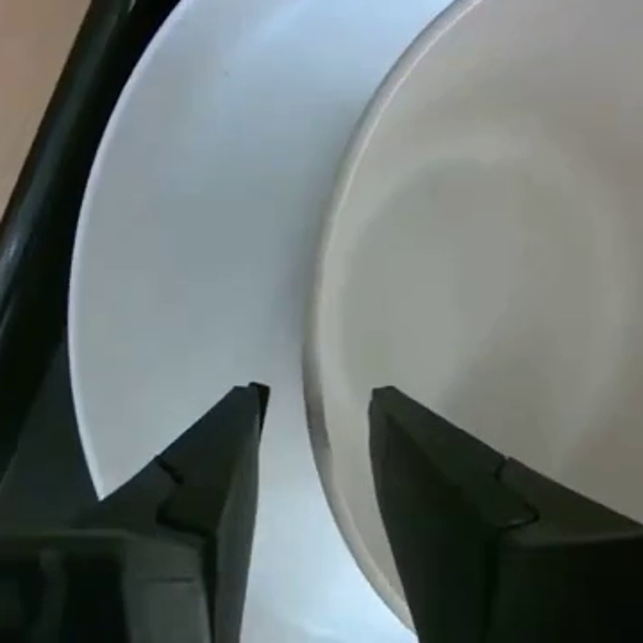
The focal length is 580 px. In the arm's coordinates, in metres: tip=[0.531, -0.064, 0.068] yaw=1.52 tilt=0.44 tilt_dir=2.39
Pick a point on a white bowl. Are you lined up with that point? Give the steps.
White bowl: pixel (597, 284)
Spot straight below the gripper: (330, 419)
Error right in the picture ≈ 0.110 m
Error up in the picture ≈ 0.029 m
Picture right, in the arm's axes = (cos(yaw), sin(yaw)) = (cos(1.52), sin(1.52)) = (0.051, 0.999)
Picture up, in the arm's axes = (-sin(yaw), cos(yaw)) = (-0.999, 0.051)
Move = error right · picture right + error up · picture up = 0.110 · (0.051, 0.999) + 0.029 · (-0.999, 0.051) = (-0.023, 0.111) m
Goal = tip + move = (0.531, -0.064) + (-0.023, 0.111) = (0.508, 0.047) m
Distance to move = √((-0.023)² + 0.111²) = 0.113 m
Lined up (within 0.02 m)? 0.113 ≥ 0.02, so no
